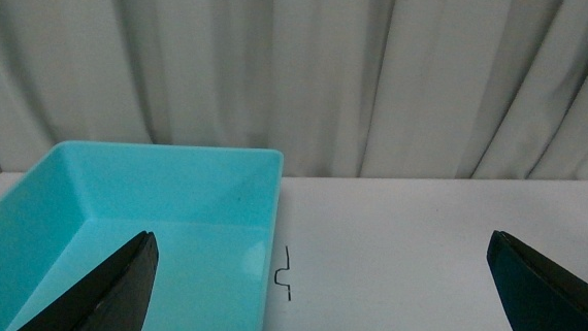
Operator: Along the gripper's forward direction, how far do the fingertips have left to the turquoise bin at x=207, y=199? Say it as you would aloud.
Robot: two hundred ninety-five millimetres
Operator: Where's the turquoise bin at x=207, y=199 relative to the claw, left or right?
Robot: left
